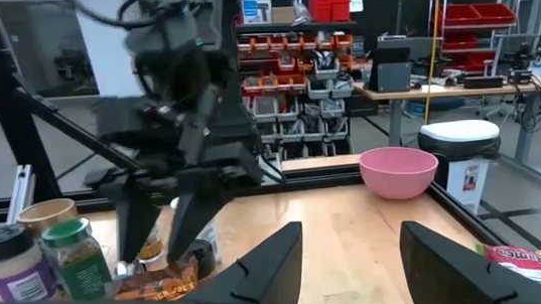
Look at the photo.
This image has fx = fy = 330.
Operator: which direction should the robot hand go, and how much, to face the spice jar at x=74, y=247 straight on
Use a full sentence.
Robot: In its own frame, the gripper should go toward the spice jar at x=74, y=247 by 28.5 centimeters to the left and 14.4 centimeters down.
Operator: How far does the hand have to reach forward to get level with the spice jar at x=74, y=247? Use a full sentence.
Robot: The approach depth from the fingertips to the spice jar at x=74, y=247 is about 21.5 centimeters.
